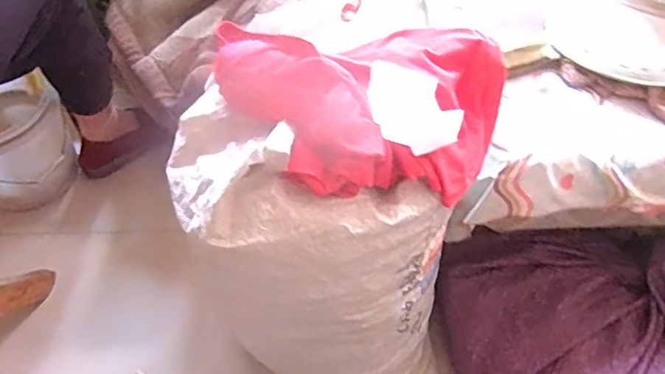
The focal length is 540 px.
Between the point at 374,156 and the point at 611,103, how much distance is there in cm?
41.6

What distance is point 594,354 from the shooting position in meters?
0.754

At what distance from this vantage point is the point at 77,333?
36.71 inches

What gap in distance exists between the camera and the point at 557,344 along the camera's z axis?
30.71 inches

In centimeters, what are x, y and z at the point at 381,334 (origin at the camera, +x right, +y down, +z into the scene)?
(6.5, 19.7, 71.9)

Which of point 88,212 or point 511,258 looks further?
point 88,212

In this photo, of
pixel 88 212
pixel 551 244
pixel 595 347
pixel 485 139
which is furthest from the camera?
pixel 88 212

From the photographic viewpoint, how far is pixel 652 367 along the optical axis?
721 millimetres

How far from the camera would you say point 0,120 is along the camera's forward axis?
111.7 centimetres

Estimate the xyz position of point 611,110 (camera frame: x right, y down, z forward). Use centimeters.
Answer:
(38.0, -10.5, 73.4)

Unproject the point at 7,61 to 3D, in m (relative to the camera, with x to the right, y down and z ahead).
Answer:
(-0.454, -0.176, 0.753)

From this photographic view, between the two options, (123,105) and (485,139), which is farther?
(123,105)

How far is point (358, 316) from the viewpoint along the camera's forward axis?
2.193ft

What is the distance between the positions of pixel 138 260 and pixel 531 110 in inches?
29.93

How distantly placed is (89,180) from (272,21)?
0.575 meters

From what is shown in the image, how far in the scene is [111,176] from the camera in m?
1.161

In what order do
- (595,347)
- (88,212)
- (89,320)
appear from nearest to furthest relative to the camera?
(595,347) < (89,320) < (88,212)

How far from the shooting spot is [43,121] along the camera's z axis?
3.243 feet

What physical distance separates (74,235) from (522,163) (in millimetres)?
866

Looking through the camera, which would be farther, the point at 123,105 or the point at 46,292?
the point at 123,105

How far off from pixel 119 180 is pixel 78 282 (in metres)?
0.255

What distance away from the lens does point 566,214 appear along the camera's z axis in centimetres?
73.4

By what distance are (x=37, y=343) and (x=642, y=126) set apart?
3.270ft
